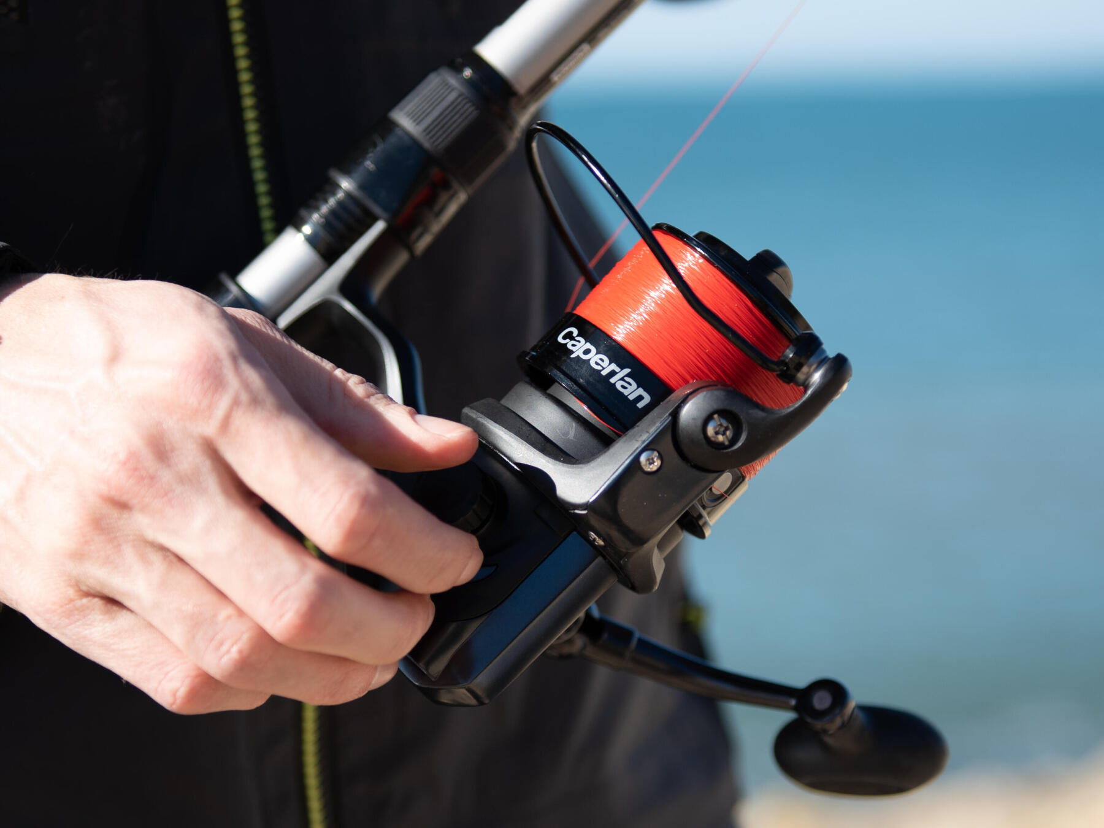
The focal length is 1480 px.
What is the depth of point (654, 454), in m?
0.320
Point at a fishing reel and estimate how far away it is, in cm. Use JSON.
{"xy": [645, 487], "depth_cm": 32.1}
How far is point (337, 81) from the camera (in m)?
0.422
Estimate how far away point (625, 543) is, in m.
0.324
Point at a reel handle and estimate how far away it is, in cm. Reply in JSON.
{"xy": [809, 736], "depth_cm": 40.1}
